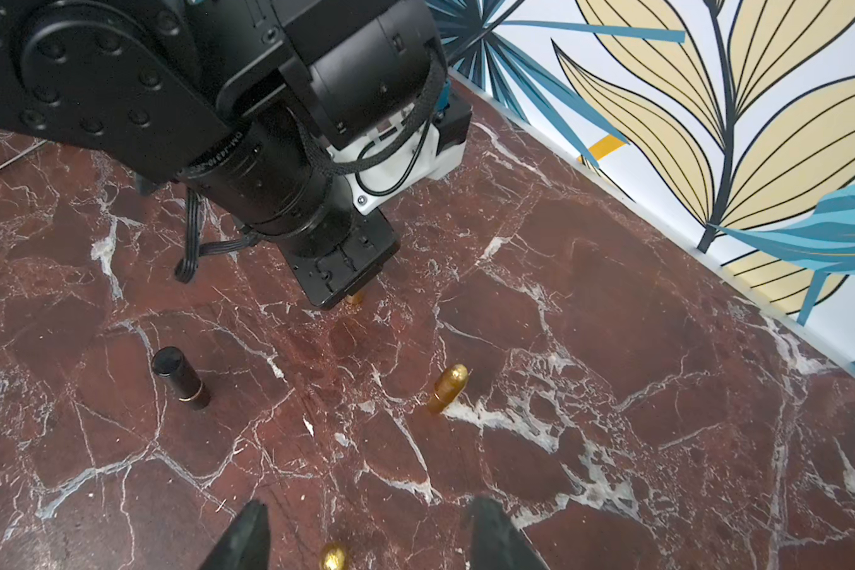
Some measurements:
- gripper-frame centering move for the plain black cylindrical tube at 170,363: 13 cm left / 8 cm down
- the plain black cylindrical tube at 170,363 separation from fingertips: 22 cm
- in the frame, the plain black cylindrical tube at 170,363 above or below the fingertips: above
